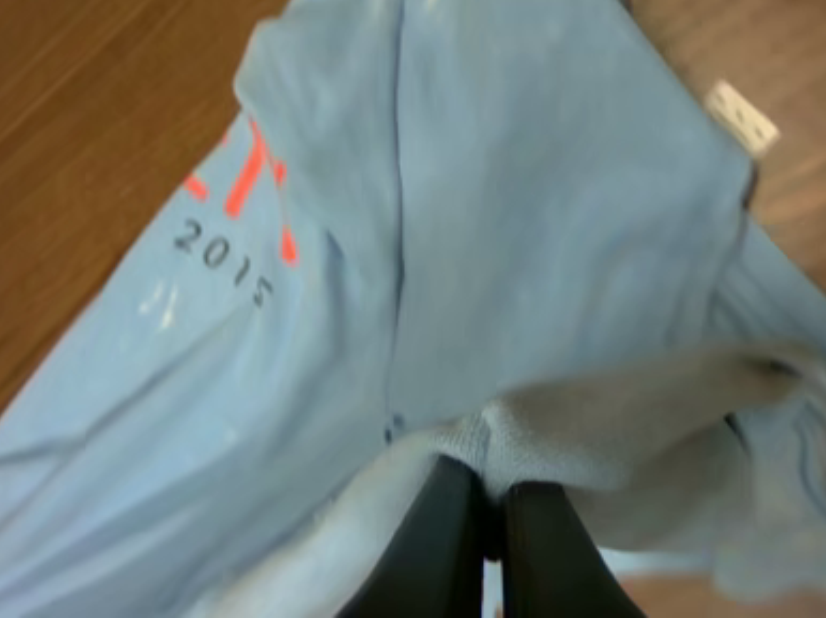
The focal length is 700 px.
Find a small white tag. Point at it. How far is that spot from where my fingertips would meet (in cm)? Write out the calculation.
Where the fingertips would meet: at (488, 485), depth ≈ 9.5 cm
Small white tag: at (732, 107), depth ≈ 23.4 cm
Ahead = object depth - fingertip depth = 23.4 - 9.5 = 13.9 cm
Right of the fingertips ≈ 8.2 cm
Down from the fingertips ≈ -7.6 cm
Total distance = √(ahead² + right² + down²) = √(13.9² + 8.2² + (-7.6)²) = 17.8 cm
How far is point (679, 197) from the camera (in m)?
0.217
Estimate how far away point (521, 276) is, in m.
0.234
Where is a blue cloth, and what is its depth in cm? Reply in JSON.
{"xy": [484, 240], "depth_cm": 23.8}
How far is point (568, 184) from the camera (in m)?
0.227
